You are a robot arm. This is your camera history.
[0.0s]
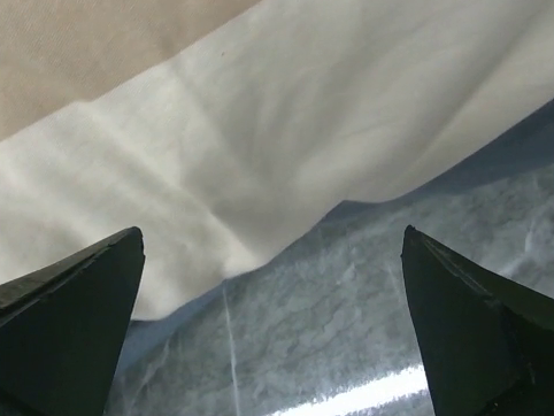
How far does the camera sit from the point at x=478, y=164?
The camera is 256 mm from the point at x=478, y=164.
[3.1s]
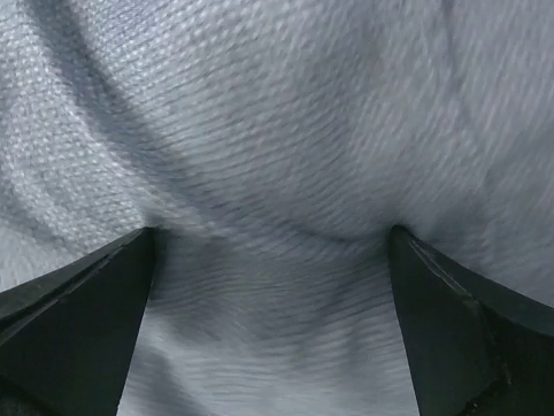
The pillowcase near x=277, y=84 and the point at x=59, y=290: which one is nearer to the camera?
Looks like the point at x=59, y=290.
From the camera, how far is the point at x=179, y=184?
Maybe 138 mm.
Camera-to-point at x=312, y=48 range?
Close to 114 mm.
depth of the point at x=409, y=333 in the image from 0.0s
The depth is 279 mm.
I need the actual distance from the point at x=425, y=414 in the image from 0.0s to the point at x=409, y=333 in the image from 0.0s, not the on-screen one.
Close to 49 mm.
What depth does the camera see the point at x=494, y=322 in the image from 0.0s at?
I'd say 83 mm.
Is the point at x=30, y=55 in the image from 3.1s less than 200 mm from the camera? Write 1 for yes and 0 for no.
1
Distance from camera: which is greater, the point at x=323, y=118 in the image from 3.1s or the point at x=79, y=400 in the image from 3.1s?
The point at x=323, y=118 in the image from 3.1s sits farther back.
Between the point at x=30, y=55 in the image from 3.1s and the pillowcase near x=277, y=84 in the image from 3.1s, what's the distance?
My estimate is 82 mm.
